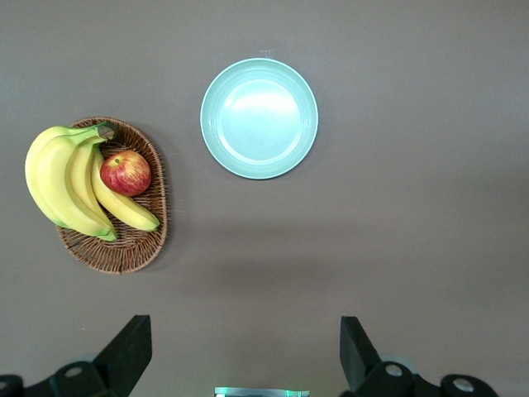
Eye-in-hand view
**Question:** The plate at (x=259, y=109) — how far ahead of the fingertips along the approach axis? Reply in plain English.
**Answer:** The approach depth from the fingertips to the plate at (x=259, y=109) is about 404 mm.

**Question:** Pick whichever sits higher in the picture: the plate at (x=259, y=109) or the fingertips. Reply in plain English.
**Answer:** The plate at (x=259, y=109) is higher in the picture.

